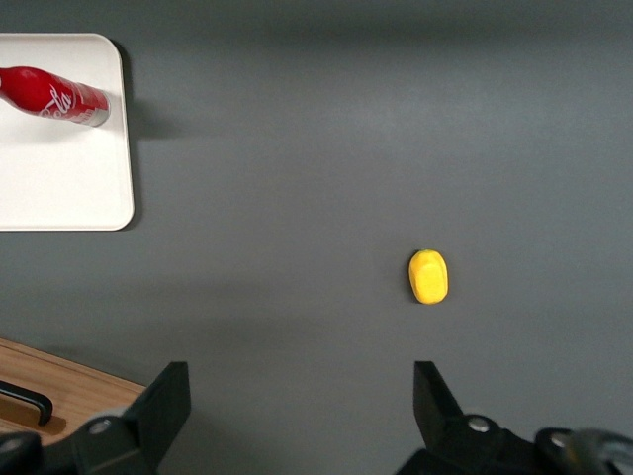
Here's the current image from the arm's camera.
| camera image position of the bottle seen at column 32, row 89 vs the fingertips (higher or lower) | higher |
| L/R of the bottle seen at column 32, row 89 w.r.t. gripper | left |
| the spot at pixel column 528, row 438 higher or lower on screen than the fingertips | lower |
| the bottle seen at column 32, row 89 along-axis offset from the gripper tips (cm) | 26.7 |
